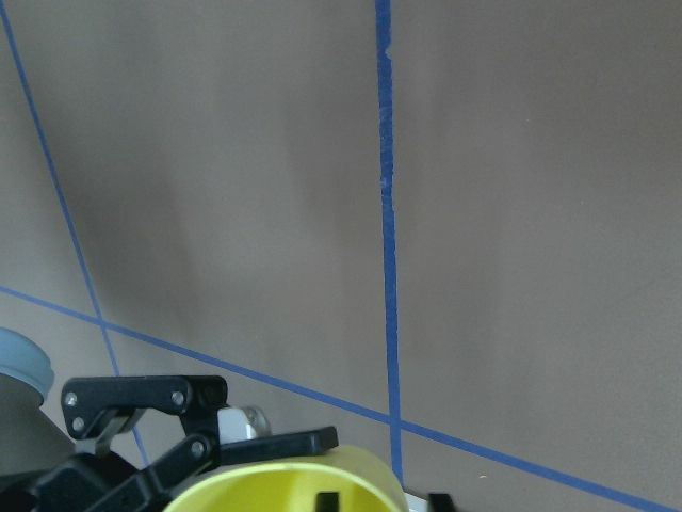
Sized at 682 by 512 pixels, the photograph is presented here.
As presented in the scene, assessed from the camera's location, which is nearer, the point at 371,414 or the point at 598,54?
the point at 598,54

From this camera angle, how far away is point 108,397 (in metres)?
0.202

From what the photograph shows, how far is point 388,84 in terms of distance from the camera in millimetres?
303

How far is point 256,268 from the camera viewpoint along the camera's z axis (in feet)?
1.390

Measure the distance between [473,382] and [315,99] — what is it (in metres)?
0.229

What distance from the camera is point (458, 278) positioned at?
13.07 inches

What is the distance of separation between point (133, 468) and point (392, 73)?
0.250m

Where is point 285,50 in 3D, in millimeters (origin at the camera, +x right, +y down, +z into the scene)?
(-36, -136, 328)

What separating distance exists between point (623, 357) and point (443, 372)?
0.121m

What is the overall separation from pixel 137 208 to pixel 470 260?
1.044ft

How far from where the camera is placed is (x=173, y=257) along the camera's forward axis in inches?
18.66

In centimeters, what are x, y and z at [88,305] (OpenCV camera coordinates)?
(-30.0, 6.0, 59.2)

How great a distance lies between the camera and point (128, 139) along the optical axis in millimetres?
439

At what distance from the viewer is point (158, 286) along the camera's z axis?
50.5cm

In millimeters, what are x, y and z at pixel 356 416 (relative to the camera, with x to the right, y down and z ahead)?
(15, 143, 437)

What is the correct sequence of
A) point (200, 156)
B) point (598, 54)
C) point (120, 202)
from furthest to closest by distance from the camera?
point (120, 202) → point (200, 156) → point (598, 54)

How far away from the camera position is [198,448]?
0.183m

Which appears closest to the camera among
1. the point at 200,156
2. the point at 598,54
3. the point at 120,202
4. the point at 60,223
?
the point at 598,54

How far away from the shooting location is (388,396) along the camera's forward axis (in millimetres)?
408

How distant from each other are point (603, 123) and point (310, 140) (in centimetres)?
18.2

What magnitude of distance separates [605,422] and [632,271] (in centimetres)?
11.0

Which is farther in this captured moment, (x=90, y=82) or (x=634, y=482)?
(x=90, y=82)

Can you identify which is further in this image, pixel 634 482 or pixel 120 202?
pixel 120 202
